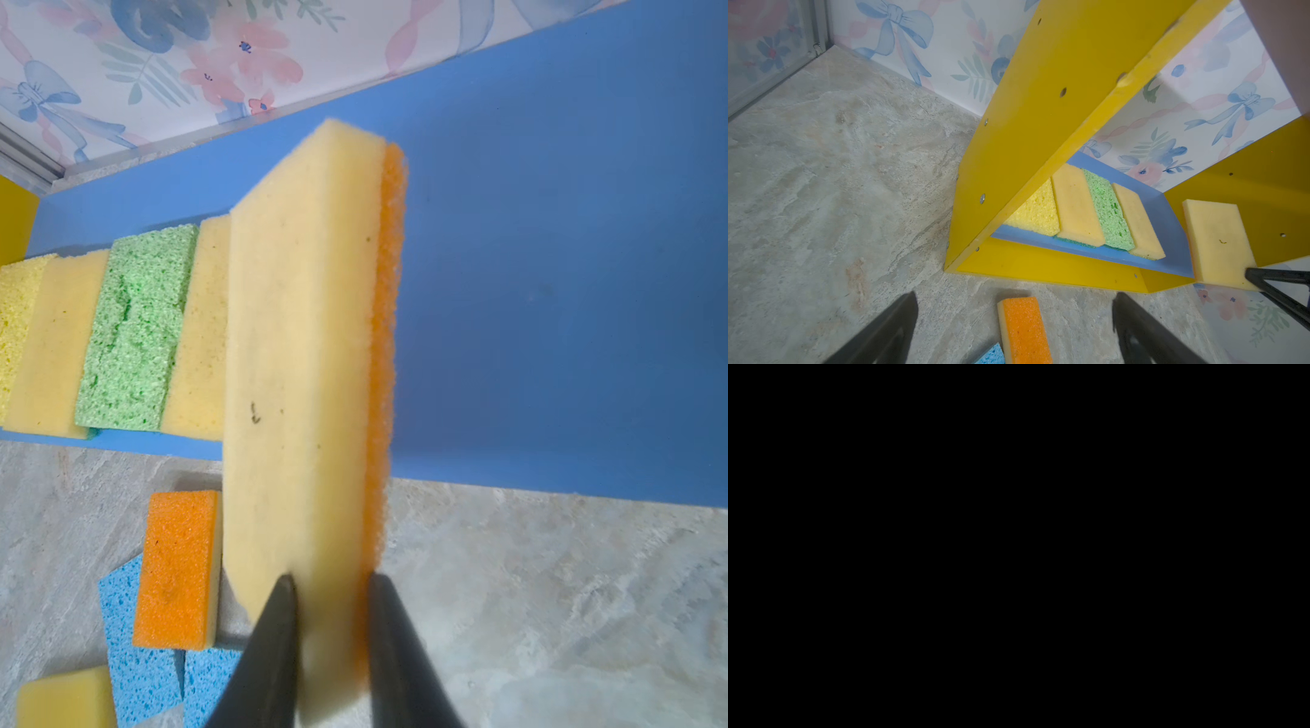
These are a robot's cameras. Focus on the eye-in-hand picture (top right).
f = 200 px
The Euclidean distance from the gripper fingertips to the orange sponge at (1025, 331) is 9.3 in.
